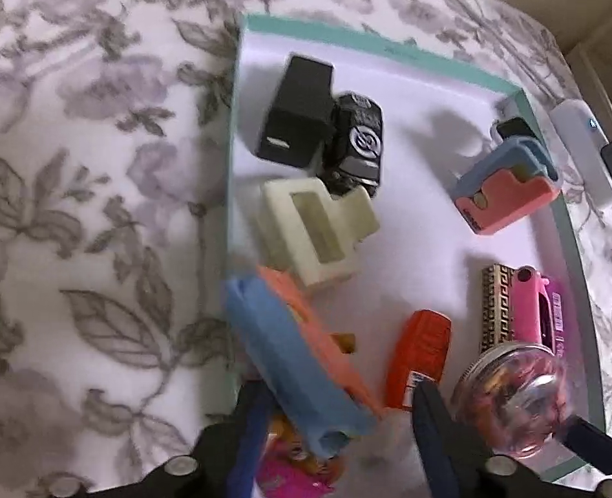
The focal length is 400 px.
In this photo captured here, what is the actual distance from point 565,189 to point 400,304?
0.732ft

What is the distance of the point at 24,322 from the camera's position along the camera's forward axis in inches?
6.08

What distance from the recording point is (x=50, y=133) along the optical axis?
190 mm

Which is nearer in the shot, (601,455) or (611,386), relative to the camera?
(601,455)

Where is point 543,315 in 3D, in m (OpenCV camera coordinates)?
(0.151, 0.040, 0.218)

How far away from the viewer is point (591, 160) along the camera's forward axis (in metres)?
0.309

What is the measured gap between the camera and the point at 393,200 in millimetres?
232

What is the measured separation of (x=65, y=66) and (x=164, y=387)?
0.211 meters

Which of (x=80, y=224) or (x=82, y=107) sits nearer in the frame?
(x=80, y=224)

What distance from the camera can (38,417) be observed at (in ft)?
0.463

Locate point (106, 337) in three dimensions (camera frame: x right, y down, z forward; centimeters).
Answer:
(-9.3, 3.9, 16.5)

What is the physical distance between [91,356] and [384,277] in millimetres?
155

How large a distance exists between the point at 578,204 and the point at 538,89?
0.143m

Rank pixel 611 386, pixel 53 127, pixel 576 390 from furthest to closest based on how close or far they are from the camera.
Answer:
pixel 611 386
pixel 576 390
pixel 53 127

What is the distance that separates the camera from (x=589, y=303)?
0.719 feet

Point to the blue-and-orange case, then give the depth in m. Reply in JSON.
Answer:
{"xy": [300, 363], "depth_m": 0.129}

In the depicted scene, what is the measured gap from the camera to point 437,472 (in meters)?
0.081

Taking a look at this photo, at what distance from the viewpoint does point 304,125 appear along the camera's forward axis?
0.627 feet
